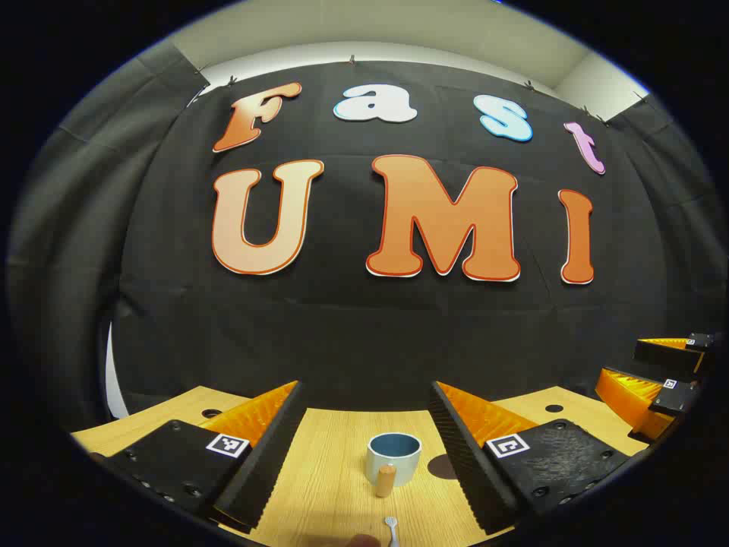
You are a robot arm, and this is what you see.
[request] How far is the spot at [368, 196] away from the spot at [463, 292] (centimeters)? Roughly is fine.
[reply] approx. 34 cm
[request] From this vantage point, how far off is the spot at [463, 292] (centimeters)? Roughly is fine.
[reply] approx. 54 cm
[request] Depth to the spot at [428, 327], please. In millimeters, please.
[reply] approx. 534 mm
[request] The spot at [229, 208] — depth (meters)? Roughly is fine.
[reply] approx. 0.54 m
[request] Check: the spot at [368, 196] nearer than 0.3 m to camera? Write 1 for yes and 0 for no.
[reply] 0
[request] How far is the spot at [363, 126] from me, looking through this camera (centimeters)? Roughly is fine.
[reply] approx. 56 cm
